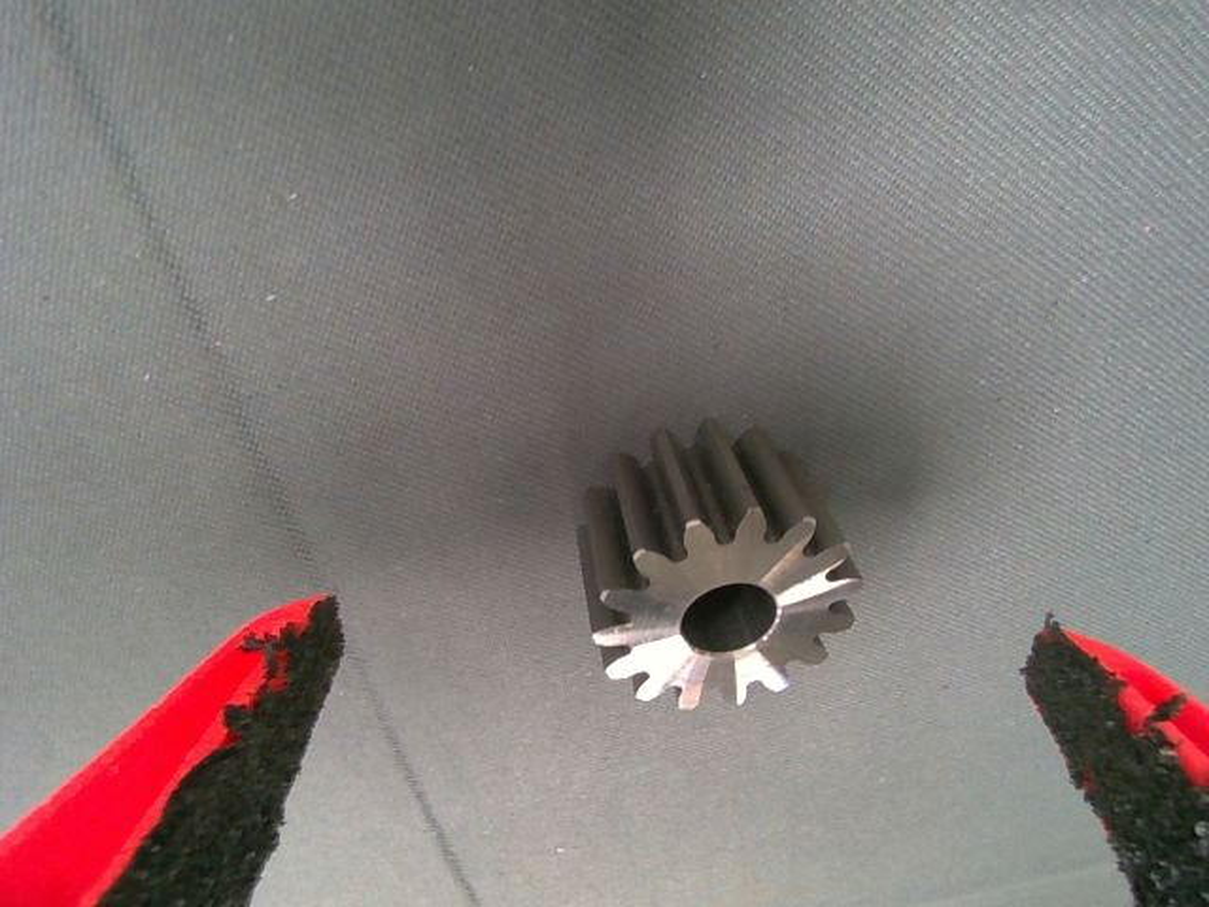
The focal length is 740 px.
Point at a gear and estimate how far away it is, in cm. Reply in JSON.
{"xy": [720, 567], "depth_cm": 10.6}
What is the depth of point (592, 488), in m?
0.127
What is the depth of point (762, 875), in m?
0.214
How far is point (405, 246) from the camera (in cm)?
10.0
